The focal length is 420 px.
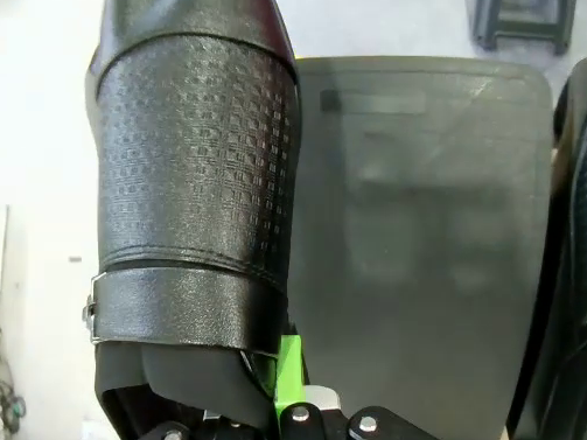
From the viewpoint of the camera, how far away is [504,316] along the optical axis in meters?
0.22

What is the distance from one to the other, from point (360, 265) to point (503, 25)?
1147 millimetres

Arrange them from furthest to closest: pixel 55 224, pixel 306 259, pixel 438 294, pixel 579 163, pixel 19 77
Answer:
pixel 19 77, pixel 55 224, pixel 306 259, pixel 438 294, pixel 579 163

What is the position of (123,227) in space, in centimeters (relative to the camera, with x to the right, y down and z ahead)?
(-4.6, 0.1, 10.7)

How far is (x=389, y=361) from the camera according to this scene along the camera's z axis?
10.08 inches

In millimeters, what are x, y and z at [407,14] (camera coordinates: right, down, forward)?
(386, -688, 1271)

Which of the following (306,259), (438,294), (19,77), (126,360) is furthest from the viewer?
(19,77)

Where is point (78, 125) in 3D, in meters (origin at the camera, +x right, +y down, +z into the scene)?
(-1.020, -0.468, 1.819)

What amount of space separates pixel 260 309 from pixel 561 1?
123.0 centimetres

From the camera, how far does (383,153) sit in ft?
0.79

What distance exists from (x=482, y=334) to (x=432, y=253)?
0.06 meters

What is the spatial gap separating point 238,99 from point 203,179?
1.02 inches

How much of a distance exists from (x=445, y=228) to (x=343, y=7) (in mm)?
1353

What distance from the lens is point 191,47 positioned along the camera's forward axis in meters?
0.12

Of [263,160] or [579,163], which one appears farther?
[579,163]

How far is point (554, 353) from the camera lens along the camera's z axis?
0.672 feet

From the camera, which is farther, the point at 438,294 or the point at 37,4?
the point at 37,4

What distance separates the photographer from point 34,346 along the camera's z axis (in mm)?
1795

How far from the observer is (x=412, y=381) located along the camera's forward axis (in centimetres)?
25.2

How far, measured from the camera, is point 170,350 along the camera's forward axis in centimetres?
10.0

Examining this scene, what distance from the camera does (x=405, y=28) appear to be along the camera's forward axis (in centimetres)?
127.0

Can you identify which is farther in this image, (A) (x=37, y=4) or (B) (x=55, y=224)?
(A) (x=37, y=4)

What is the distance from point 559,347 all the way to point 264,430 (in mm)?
184
